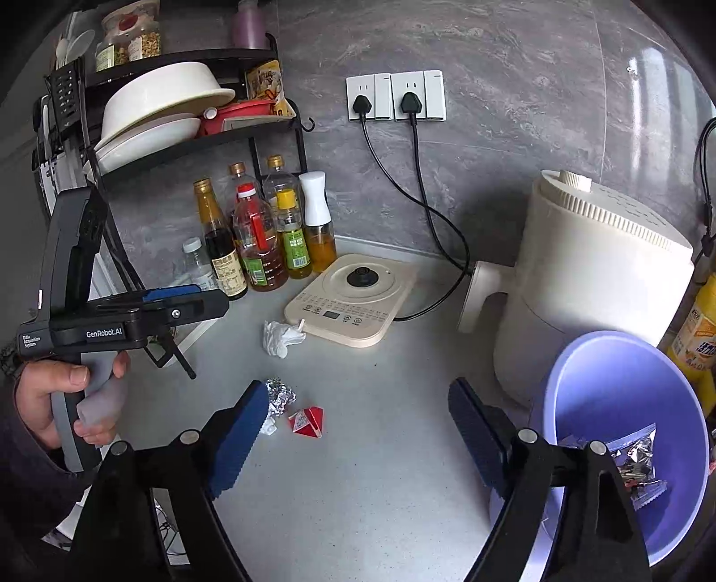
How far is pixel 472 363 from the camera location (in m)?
0.35

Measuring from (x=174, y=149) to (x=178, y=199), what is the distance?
216 mm

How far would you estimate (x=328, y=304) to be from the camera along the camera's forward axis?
44.7 centimetres

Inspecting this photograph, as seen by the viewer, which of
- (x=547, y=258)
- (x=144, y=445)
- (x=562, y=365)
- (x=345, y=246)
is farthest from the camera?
(x=345, y=246)

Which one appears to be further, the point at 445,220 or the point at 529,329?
the point at 445,220

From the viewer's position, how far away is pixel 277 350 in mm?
380

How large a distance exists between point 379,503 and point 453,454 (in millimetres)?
97

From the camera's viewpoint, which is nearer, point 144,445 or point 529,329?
point 529,329

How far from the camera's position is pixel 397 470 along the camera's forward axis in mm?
253

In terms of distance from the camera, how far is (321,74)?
1.243 ft

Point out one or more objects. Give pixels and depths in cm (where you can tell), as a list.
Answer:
- purple bin (627, 394)
- foil ball (280, 396): 33.7 cm

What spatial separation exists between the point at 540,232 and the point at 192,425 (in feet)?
1.54

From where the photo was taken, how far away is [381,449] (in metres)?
0.28

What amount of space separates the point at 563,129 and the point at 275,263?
56.0cm

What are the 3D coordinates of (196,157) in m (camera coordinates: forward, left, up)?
(0.444, 0.339, 0.313)

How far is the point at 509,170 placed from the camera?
1.115ft

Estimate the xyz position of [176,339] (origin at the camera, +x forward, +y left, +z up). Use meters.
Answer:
(0.408, 0.321, -0.058)

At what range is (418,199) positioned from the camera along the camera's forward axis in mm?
455
